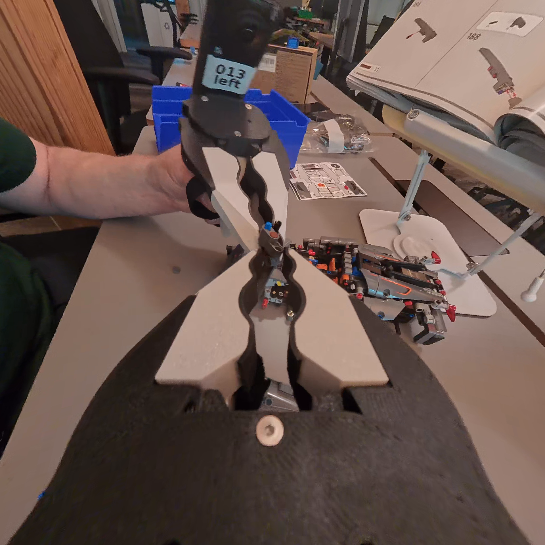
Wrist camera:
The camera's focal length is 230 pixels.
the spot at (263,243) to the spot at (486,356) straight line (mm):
320
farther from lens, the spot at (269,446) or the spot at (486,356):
spot at (486,356)
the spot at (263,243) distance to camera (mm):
157
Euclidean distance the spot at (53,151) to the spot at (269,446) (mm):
465
